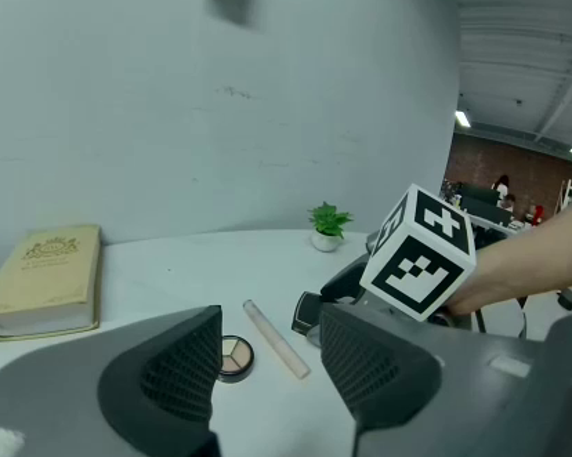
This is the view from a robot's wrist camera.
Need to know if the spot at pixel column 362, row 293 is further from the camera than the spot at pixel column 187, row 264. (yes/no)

No.

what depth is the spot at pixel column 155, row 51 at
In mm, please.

Roughly 251mm from the viewpoint.

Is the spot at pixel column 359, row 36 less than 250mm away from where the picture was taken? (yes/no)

No.

